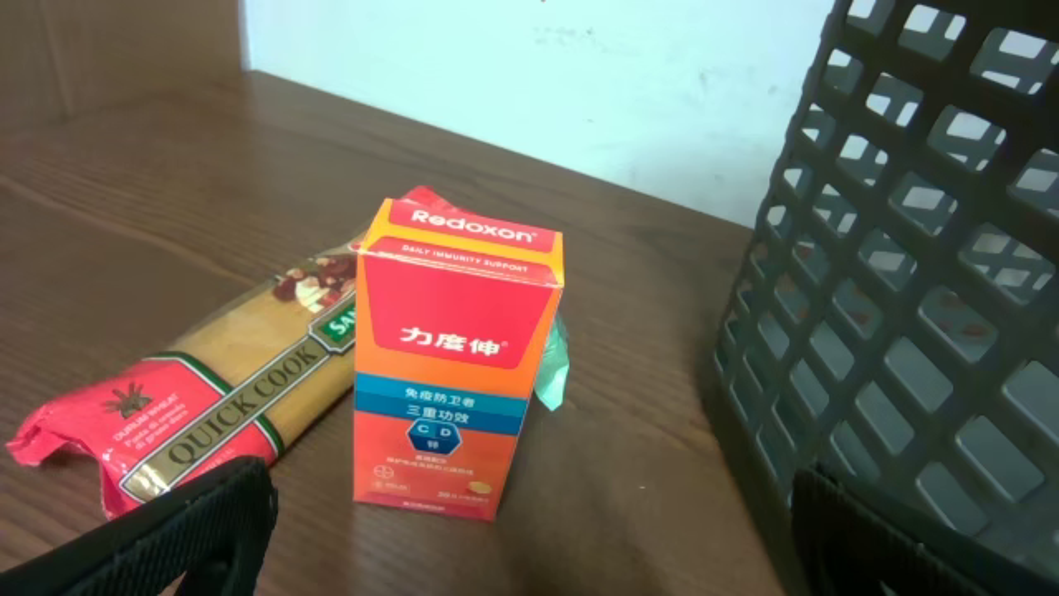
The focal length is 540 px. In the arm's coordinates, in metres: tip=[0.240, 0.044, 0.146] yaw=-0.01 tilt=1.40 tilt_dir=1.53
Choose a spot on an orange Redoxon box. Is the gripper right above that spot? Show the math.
Orange Redoxon box: at (455, 356)
Going straight down, the gripper lands: below the image
Error right in the image: about -0.017 m
Error up in the image: about 0.089 m
Image right, in the arm's axes = (cos(yaw), sin(yaw)) = (cos(-0.01), sin(-0.01)) = (1.000, -0.010)
Image up, in the arm's axes = (-sin(yaw), cos(yaw)) = (0.010, 1.000)
Move = error right * image right + error up * image up = -0.017 * (1.000, -0.010) + 0.089 * (0.010, 1.000) = (-0.016, 0.089) m
Target = tip + move = (0.240, 0.044) + (-0.016, 0.089) = (0.224, 0.133) m
Distance to move = sqrt((-0.016)^2 + 0.089^2) = 0.090 m
Lined up (within 0.02 m)? 0.090 >= 0.02, so no
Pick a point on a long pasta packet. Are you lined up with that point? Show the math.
Long pasta packet: at (215, 398)
Going straight down, the gripper lands: below the image
Error right in the image: about -0.123 m
Error up in the image: about 0.113 m
Image right, in the arm's axes = (cos(yaw), sin(yaw)) = (cos(-0.01), sin(-0.01)) = (1.000, -0.010)
Image up, in the arm's axes = (-sin(yaw), cos(yaw)) = (0.010, 1.000)
Move = error right * image right + error up * image up = -0.123 * (1.000, -0.010) + 0.113 * (0.010, 1.000) = (-0.122, 0.114) m
Target = tip + move = (0.240, 0.044) + (-0.122, 0.114) = (0.118, 0.158) m
Distance to move = sqrt((-0.122)^2 + 0.114^2) = 0.167 m
Lined up (within 0.02 m)? 0.167 >= 0.02, so no
